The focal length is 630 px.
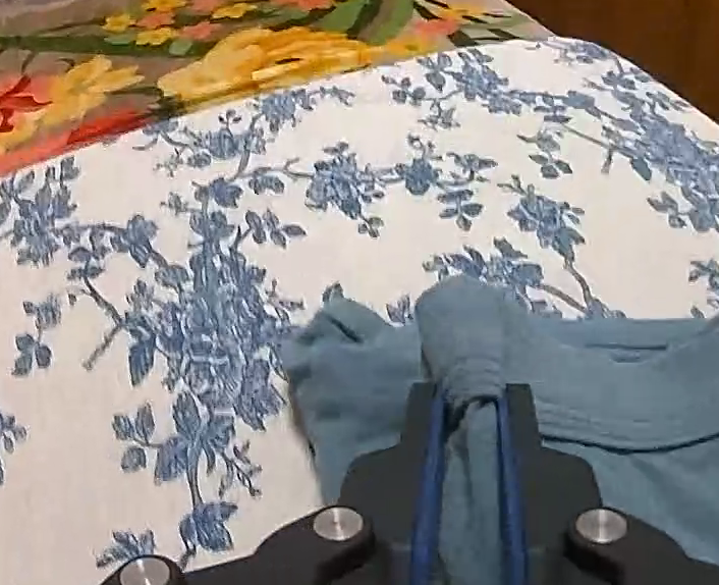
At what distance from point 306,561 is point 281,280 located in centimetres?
15.1

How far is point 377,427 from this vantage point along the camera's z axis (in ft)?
0.515

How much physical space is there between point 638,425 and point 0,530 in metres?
0.186

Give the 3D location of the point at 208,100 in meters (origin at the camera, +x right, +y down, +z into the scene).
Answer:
(-0.211, -0.253, 0.810)

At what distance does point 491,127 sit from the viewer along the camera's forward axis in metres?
0.279

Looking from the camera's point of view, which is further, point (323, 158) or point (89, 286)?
point (323, 158)

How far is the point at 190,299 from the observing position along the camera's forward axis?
0.702 feet

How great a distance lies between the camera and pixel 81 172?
0.861 ft

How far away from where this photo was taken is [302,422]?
0.182 meters

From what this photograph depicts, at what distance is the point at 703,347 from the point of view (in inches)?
6.72

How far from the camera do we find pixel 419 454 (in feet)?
0.324

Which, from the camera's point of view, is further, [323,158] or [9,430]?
[323,158]

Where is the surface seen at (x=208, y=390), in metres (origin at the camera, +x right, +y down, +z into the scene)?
(-0.047, 0.030, 0.189)

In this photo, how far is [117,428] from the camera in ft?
0.590

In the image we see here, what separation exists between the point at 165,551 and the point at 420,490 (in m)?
0.099

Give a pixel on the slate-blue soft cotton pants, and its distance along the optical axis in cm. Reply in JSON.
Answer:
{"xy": [702, 435], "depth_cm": 15.0}

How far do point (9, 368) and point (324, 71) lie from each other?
747mm

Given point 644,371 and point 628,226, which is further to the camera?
point 628,226
